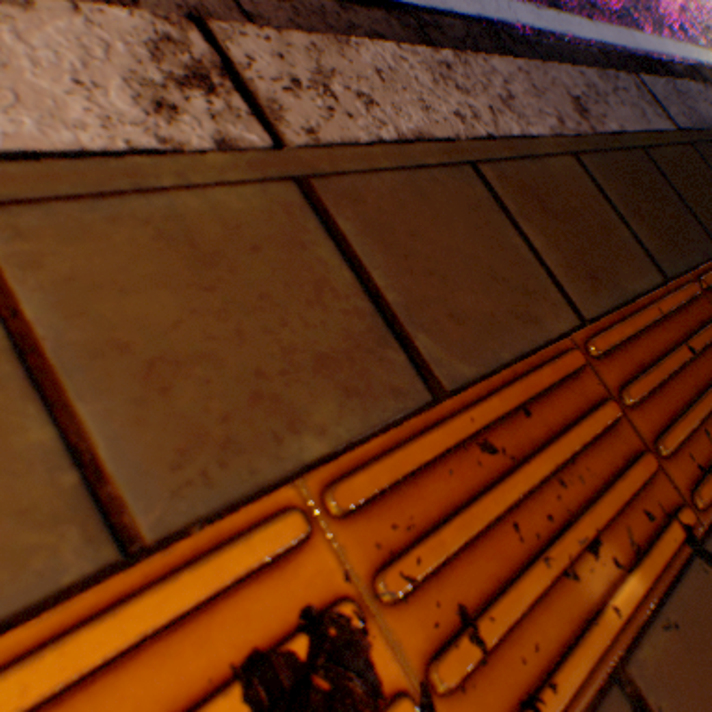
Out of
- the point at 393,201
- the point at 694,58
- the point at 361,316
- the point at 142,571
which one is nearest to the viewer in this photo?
the point at 142,571

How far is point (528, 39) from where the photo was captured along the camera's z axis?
192 centimetres

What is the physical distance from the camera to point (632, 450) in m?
0.78

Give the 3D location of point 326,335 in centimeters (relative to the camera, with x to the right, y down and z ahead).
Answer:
(-3, -2, 65)

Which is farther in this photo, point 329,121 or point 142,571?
point 329,121

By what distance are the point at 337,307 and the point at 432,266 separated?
18 cm

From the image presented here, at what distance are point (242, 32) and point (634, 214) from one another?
0.82m

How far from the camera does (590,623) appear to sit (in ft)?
1.97

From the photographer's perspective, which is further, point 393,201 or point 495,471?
point 393,201

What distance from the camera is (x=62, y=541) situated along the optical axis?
17.9 inches

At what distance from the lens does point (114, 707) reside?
1.36 feet

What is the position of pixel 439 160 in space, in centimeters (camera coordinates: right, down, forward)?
(14, -31, 92)

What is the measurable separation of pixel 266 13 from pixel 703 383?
1124mm

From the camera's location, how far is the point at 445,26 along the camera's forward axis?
1.65m

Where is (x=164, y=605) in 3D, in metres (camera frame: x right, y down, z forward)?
(-0.13, 0.18, 0.45)

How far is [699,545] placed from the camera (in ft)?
2.47

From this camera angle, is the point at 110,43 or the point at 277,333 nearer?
the point at 277,333

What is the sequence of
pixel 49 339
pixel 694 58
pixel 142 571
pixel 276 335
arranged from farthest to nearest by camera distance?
1. pixel 694 58
2. pixel 276 335
3. pixel 49 339
4. pixel 142 571

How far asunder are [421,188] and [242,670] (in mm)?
652

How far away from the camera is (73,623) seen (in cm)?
43

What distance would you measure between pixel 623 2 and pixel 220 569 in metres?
3.41

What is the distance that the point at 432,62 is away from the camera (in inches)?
42.3

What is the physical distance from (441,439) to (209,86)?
0.51 m
